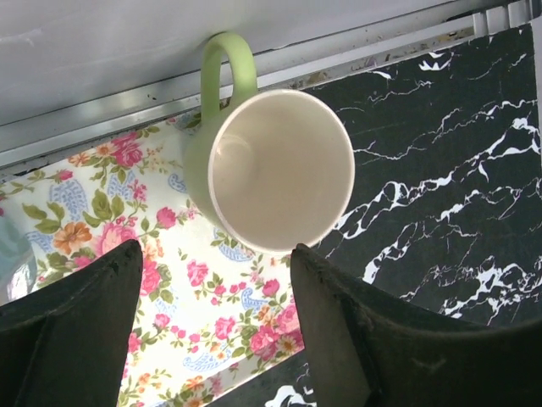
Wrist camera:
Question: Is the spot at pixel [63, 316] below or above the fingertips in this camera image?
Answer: below

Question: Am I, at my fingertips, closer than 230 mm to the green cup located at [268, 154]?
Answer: yep

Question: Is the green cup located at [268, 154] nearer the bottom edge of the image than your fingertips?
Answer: nope

